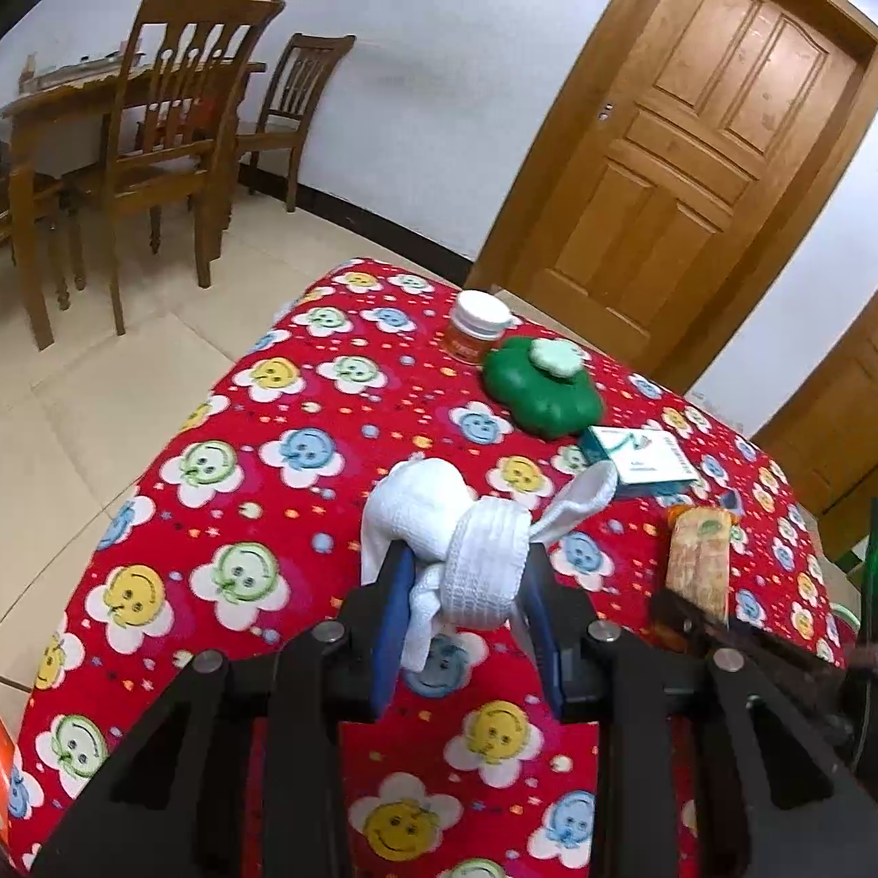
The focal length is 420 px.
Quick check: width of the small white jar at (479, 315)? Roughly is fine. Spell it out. forty millimetres
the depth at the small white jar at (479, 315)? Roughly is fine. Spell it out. two hundred seventy-seven millimetres
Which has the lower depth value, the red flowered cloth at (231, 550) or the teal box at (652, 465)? the red flowered cloth
